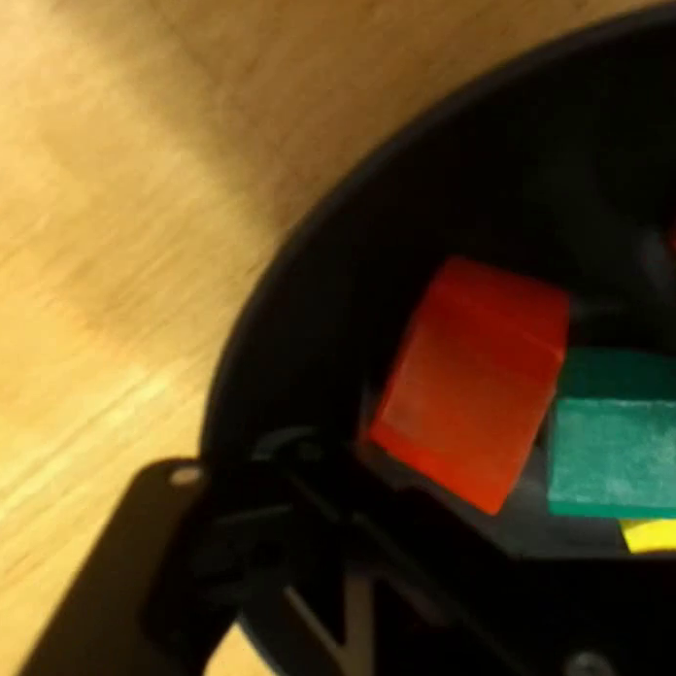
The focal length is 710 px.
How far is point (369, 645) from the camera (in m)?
0.100
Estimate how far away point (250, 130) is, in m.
0.152
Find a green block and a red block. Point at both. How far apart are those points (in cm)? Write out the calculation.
Green block: at (627, 457), depth ≈ 15.6 cm
Red block: at (473, 383), depth ≈ 14.4 cm
Offset across the image ≈ 3.9 cm
Depth offset = 15.6 − 14.4 = 1.2 cm
Distance = √(offset across the image² + depth offset²) = √(3.9² + 1.2²) = 4.1 cm
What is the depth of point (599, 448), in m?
0.155
